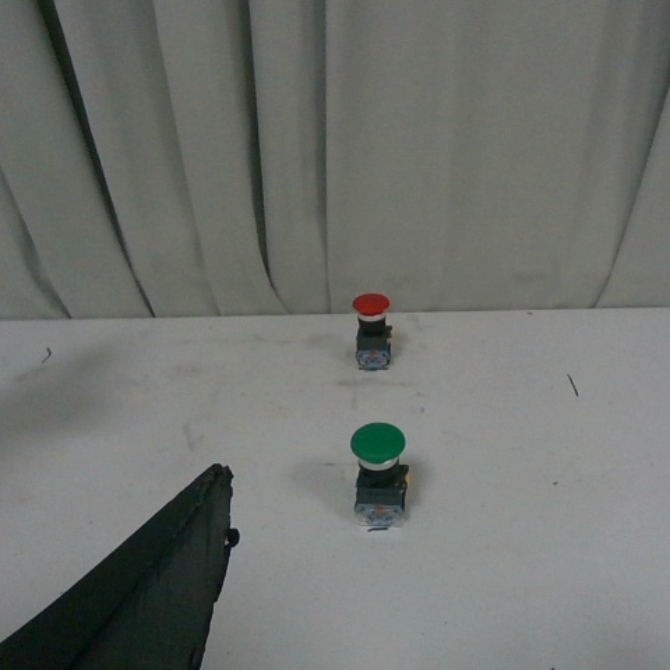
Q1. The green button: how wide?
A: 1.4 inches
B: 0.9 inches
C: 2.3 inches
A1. A: 1.4 inches

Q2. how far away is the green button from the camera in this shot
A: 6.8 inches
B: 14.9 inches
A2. B: 14.9 inches

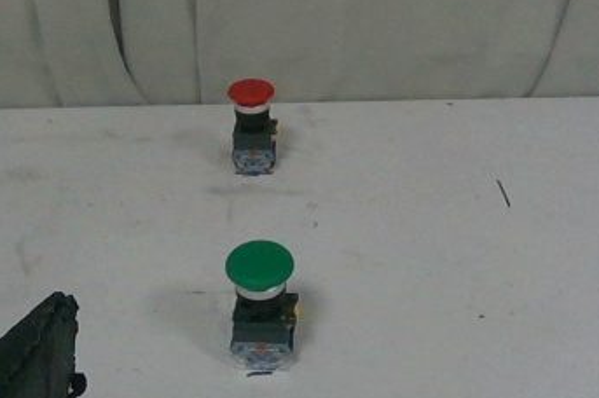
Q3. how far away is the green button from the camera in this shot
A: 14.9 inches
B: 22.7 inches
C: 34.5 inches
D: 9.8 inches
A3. A: 14.9 inches

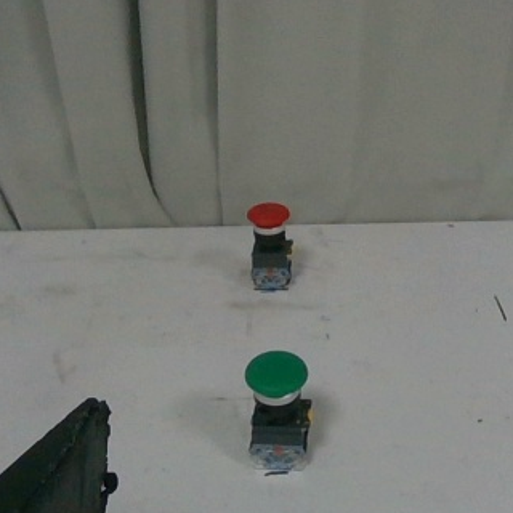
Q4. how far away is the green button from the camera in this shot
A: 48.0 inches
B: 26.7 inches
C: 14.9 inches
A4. C: 14.9 inches

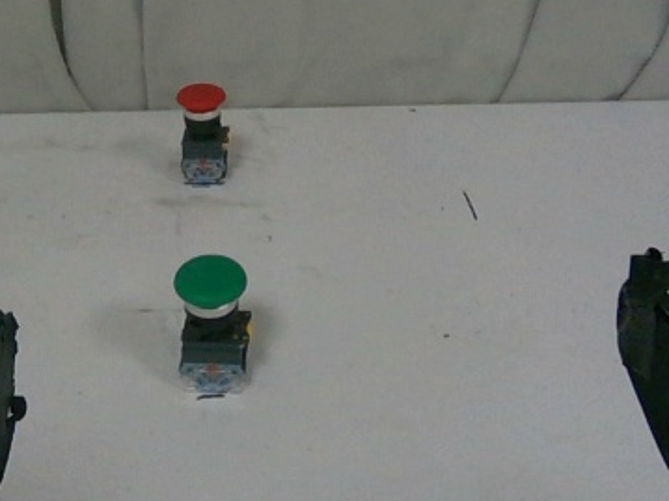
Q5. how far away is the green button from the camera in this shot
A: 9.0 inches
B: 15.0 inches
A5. B: 15.0 inches

